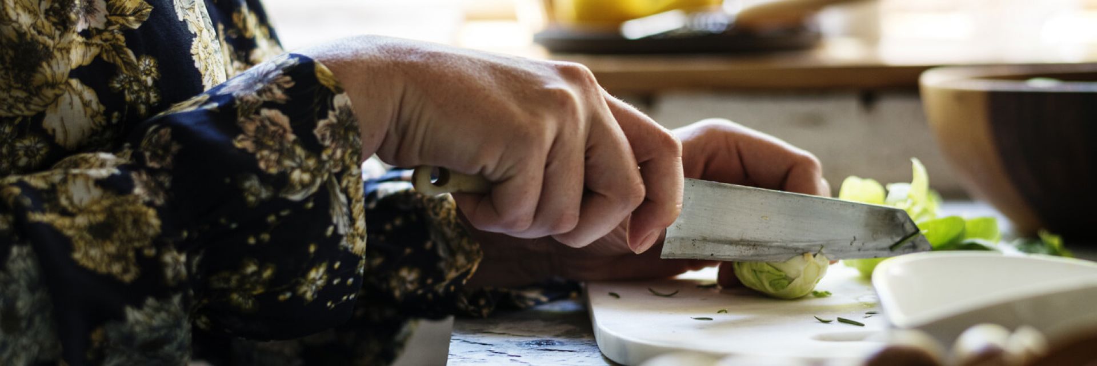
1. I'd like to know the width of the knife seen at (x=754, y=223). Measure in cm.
~3.7cm.
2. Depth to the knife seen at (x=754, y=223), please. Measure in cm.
~69.0cm.
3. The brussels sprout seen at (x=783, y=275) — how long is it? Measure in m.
~0.047m.
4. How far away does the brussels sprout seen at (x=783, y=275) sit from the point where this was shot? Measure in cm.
~68.8cm.
